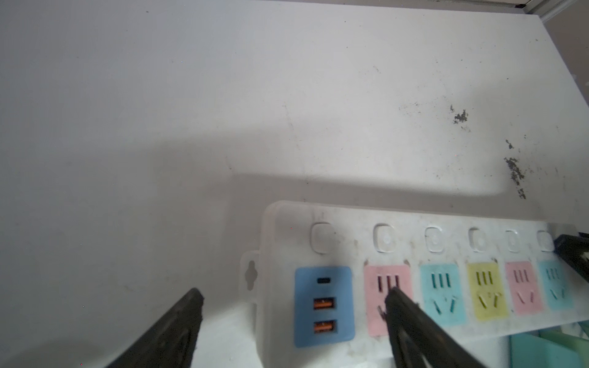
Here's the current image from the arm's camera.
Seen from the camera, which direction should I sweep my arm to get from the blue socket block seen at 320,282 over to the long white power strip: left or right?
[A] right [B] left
[A] right
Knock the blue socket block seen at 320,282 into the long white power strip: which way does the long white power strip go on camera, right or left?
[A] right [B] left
[A] right
